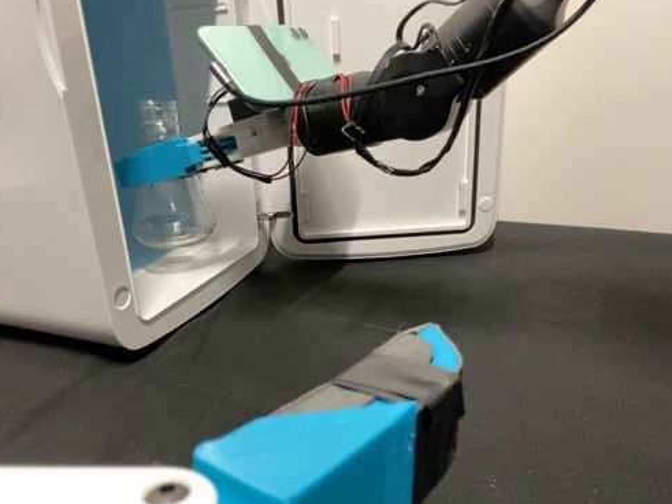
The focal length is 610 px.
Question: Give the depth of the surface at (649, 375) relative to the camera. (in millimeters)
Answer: 466 mm

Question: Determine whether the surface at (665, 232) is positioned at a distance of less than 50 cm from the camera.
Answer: no

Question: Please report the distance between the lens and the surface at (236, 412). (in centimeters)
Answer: 44.2 cm

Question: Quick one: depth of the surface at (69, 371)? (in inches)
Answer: 20.0 in

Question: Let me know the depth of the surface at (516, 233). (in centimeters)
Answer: 79.8 cm

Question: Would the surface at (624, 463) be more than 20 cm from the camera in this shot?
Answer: yes

